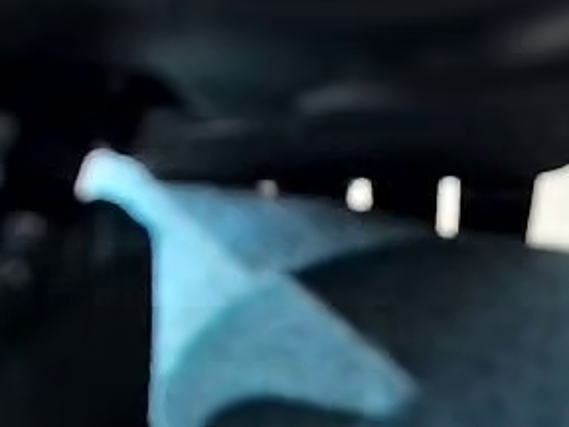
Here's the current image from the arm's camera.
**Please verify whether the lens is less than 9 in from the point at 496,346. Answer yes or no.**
yes

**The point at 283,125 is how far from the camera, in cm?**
7.8

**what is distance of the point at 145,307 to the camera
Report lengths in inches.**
3.4

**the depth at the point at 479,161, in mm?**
89

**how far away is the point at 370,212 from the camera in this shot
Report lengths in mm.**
115

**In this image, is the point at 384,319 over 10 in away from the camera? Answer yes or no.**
no

